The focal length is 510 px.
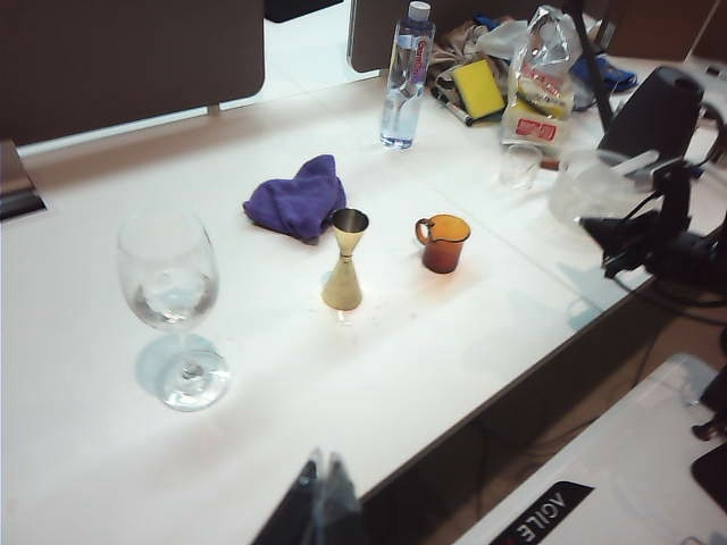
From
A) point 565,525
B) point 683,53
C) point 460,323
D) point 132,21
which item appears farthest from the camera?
point 683,53

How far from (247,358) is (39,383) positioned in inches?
8.13

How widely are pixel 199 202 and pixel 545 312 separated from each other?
1.691 ft

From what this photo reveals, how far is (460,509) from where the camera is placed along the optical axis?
46.62 inches

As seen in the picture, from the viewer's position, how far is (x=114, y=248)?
2.226ft

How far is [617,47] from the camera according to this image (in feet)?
4.58

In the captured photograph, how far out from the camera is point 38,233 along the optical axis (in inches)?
26.85

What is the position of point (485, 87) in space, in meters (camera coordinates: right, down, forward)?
(0.222, -0.367, 1.021)

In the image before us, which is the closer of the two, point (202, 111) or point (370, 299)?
point (370, 299)

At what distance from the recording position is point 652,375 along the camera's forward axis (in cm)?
63.3

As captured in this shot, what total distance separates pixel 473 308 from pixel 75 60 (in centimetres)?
65.9

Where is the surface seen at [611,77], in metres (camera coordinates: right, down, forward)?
(0.553, -0.455, 1.203)

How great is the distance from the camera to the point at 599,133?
1064 millimetres

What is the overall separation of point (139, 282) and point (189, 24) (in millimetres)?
570

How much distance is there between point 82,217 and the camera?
2.341 ft

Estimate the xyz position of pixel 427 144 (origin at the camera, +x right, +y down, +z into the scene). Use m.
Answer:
(0.102, -0.241, 0.960)

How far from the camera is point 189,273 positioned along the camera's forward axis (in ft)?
1.36

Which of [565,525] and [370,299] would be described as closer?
[565,525]

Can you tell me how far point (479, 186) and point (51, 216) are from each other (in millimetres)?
647

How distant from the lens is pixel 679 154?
0.91m

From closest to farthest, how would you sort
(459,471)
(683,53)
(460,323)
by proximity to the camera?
1. (460,323)
2. (459,471)
3. (683,53)

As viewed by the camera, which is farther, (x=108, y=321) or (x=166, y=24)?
(x=166, y=24)

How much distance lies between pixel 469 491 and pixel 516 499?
2.535 ft
